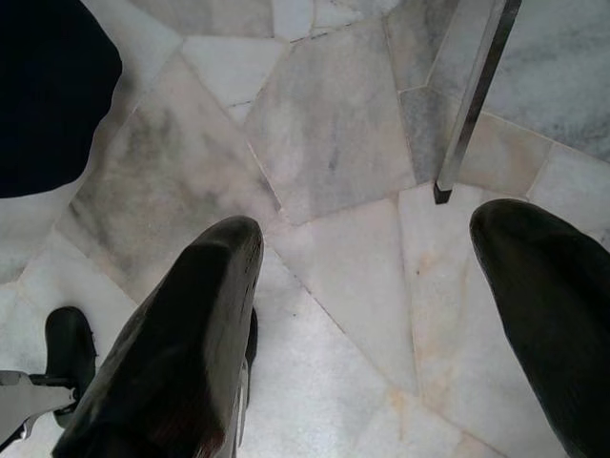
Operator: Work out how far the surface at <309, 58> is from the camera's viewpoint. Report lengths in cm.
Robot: 66.0
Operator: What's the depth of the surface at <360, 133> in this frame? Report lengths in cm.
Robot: 65.2
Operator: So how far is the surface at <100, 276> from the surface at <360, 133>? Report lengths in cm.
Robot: 48.8
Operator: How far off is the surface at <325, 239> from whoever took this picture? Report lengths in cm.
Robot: 64.0
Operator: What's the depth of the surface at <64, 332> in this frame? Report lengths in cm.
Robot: 58.6
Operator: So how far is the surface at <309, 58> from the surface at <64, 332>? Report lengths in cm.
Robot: 58.7
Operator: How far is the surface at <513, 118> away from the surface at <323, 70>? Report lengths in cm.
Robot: 33.3
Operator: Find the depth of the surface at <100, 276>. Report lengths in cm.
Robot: 62.6
